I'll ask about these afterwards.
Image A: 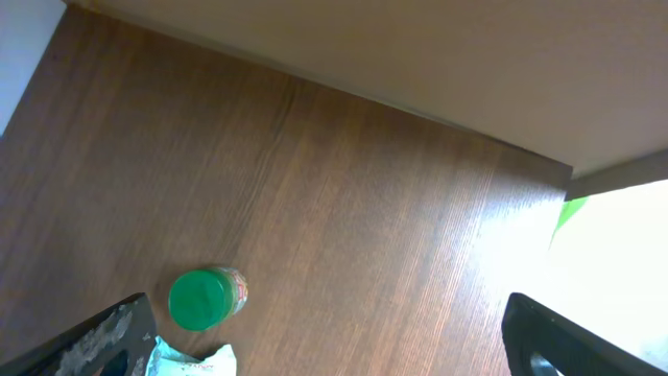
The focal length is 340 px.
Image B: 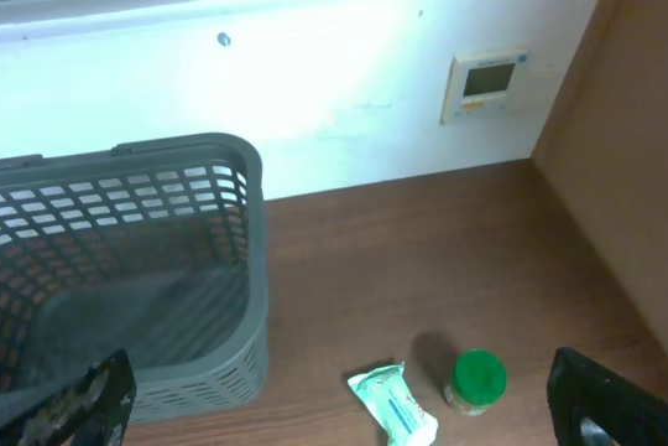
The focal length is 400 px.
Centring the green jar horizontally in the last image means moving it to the left.
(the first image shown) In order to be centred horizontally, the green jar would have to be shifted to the right.
